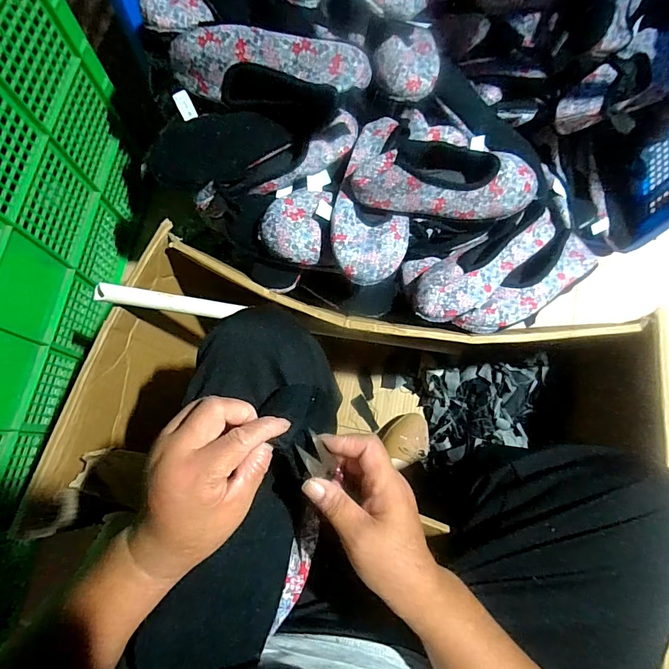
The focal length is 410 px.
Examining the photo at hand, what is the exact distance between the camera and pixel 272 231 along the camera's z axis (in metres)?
0.549

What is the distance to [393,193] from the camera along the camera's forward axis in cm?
53.2

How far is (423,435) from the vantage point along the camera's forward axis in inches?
29.85

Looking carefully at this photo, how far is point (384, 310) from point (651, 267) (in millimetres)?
1291

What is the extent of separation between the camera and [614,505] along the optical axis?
1.356 feet

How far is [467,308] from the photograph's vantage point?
578mm

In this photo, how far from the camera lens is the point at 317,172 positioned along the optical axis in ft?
1.951

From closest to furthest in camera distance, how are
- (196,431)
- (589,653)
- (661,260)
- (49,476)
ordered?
1. (196,431)
2. (589,653)
3. (49,476)
4. (661,260)

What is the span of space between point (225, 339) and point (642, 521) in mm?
445

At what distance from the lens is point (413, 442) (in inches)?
29.03

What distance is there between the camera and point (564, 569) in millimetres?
401

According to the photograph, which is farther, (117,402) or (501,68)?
(501,68)

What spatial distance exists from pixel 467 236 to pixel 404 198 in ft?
0.488

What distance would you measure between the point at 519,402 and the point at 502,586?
0.382 m

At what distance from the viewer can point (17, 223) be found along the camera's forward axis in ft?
1.973

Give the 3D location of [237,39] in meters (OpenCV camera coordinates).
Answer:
(-0.120, -0.364, 0.509)

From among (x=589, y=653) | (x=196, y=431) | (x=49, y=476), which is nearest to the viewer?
(x=196, y=431)

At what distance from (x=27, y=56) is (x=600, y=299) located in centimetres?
177.9

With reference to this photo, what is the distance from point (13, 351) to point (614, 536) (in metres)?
0.809

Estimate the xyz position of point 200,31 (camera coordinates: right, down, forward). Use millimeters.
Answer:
(-167, -378, 513)

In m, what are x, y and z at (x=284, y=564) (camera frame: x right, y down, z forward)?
(-0.042, 0.193, 0.345)

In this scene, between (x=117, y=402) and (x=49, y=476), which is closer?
(x=49, y=476)

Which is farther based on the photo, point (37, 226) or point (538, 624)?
point (37, 226)
